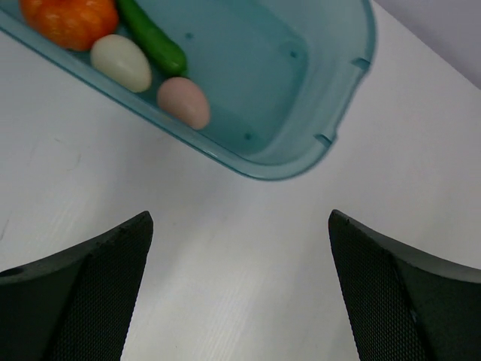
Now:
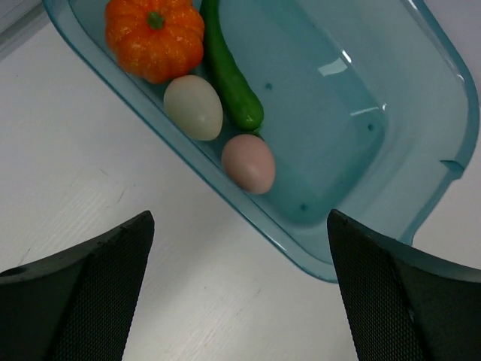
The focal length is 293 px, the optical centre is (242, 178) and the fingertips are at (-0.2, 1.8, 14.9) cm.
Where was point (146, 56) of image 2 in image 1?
[62, 23]
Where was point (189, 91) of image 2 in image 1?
[113, 49]
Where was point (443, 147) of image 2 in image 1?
[354, 52]
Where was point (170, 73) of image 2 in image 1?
[89, 35]
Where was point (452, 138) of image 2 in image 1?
[358, 41]
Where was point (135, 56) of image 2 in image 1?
[53, 25]
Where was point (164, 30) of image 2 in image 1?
out of view
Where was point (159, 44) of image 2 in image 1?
[71, 10]
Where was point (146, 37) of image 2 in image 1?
[58, 6]
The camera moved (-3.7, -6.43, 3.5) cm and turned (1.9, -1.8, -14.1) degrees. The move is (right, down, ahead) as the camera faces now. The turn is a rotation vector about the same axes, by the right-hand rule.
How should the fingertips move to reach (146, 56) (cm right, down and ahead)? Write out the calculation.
In image 1: (62, 23)
Lens distortion: small
With the camera's turn undone = (62, 23) rotated by (-1.9, 1.8, 14.1) degrees = (118, 1)
Disparity in y = 1 − 56 = -55 px
Pixels from centre = 1 − 178 = -177 px
Depth = (focal length × move down − pixels from centre × move ahead) / disparity = (293 × (-6.43) − (-177) × 3.5) / (-55) = (-1883.99 − (-619.5)) / (-55) = -1264.49 / (-55) = 23.0 cm
Right of the camera = (x − centre x) × depth / focal length = (146 − 242) × 23.0 / 293 = -7.5 cm
Down from the camera = (y − centre y) × depth / focal length = (56 − 178) × 23.0 / 293 = -9.6 cm
From the fingertips = (right, down, depth) − fingertips = (-7.5, -9.6, 23.0) − (-0.2, 1.8, 14.9) = (-7.3, -11.4, 8.1) cm
If I closed now, would that point be between the fingertips? no
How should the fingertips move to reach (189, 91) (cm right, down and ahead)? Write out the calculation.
In image 1: (113, 49)
Lens distortion: small
With the camera's turn undone = (113, 49) rotated by (-1.9, 1.8, 14.1) degrees = (159, 36)
Disparity in y = 36 − 91 = -55 px
Pixels from centre = 36 − 178 = -142 px
Depth = (focal length × move down − pixels from centre × move ahead) / disparity = (293 × (-6.43) − (-142) × 3.5) / (-55) = (-1883.99 − (-497)) / (-55) = -1386.99 / (-55) = 25.2 cm
Right of the camera = (x − centre x) × depth / focal length = (189 − 242) × 25.2 / 293 = -4.6 cm
Down from the camera = (y − centre y) × depth / focal length = (91 − 178) × 25.2 / 293 = -7.5 cm
From the fingertips = (right, down, depth) − fingertips = (-4.6, -7.5, 25.2) − (-0.2, 1.8, 14.9) = (-4.4, -9.3, 10.3) cm
If I closed now, would that point be between the fingertips? no
